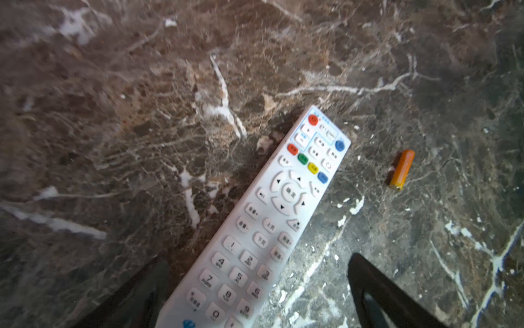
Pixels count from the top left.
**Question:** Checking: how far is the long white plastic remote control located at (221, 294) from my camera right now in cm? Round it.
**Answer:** 11 cm

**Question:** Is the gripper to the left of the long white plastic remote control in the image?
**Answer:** no

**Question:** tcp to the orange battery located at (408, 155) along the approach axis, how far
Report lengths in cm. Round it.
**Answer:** 10 cm

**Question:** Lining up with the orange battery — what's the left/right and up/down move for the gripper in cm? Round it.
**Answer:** 16 cm to the right, 1 cm up

